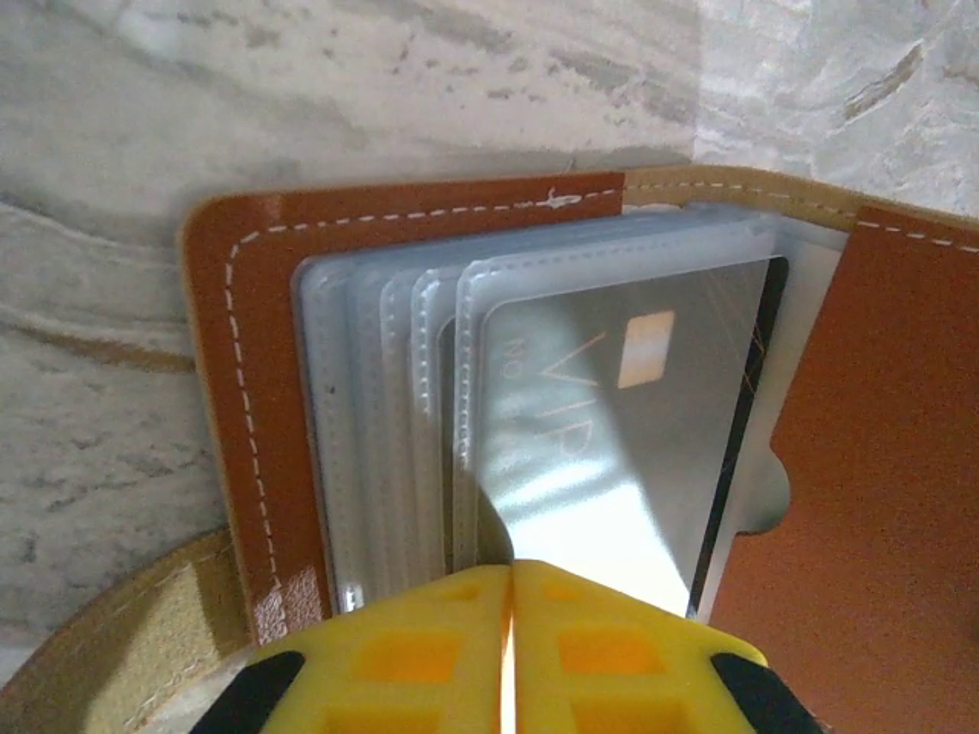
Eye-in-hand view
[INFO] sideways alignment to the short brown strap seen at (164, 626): 4.3 cm left
